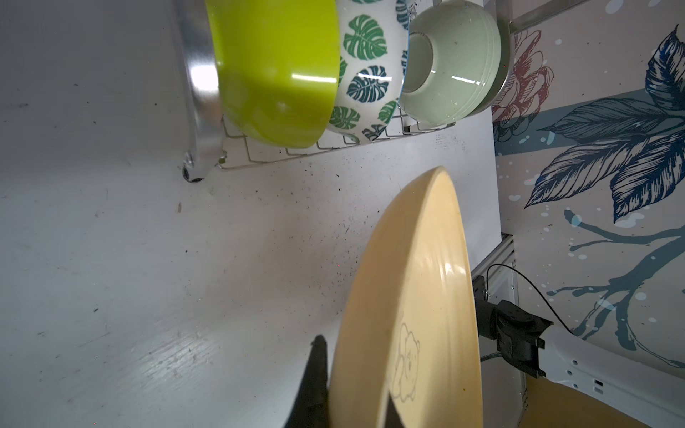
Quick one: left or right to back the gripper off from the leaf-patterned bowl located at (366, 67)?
Left
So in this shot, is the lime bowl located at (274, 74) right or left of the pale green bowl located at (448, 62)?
Left
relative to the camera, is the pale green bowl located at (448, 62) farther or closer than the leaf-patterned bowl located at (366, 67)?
Farther
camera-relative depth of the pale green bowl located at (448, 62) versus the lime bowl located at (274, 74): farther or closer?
Farther
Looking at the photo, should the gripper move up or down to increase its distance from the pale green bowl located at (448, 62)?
Down
